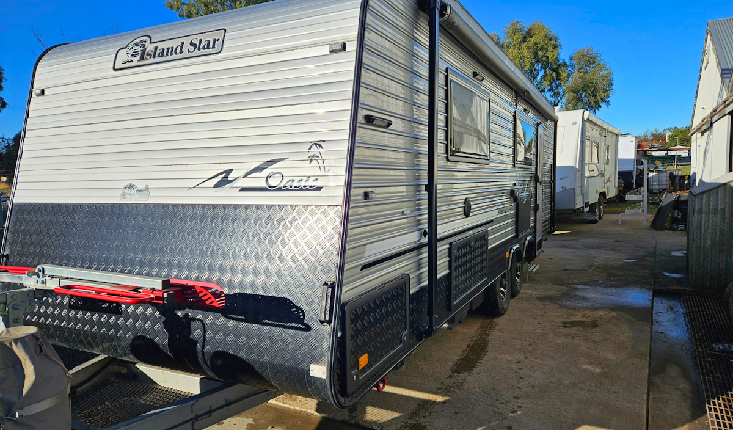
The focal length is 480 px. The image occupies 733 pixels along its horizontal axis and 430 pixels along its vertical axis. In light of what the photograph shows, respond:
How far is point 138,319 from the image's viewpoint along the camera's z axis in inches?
105

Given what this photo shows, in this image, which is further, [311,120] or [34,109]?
[34,109]

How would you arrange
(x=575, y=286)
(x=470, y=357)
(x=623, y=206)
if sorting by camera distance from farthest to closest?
(x=623, y=206), (x=575, y=286), (x=470, y=357)

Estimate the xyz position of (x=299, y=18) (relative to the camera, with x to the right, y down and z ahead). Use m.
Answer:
(-0.36, -1.05, 2.55)

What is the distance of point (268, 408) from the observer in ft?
11.9

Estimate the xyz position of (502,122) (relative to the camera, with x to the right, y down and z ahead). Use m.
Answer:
(1.40, -0.96, 4.96)

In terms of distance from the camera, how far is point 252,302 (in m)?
2.44

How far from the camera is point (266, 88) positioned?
2584 millimetres

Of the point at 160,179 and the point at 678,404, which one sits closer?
the point at 160,179

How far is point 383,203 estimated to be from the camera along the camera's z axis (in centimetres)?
266

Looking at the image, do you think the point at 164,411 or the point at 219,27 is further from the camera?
the point at 219,27

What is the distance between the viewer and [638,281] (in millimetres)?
7543

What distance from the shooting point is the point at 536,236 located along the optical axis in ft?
23.6

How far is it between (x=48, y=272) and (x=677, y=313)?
659 centimetres

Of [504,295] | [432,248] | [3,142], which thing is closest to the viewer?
[432,248]

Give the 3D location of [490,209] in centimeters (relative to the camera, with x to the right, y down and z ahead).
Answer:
(123, -5, 473)

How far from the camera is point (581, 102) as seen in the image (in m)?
29.1

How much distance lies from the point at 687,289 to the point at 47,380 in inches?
297

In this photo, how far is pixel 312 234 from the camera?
2.36 m

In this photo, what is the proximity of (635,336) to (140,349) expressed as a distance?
15.9 ft

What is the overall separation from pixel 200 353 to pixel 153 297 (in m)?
0.52

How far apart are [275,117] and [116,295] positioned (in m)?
1.19

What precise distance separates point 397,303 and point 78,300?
1.88m
